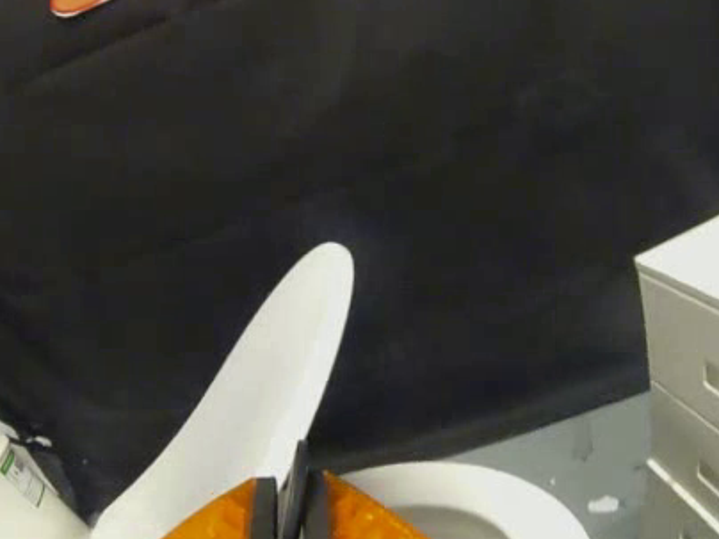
At what distance from the camera does the surface at (191, 13) appear? Round it.
around 82 cm

Does the surface at (428, 290) lie farther from the camera than the surface at (278, 34)?
yes

Less than 38 cm between the lens and the surface at (93, 225)?
no

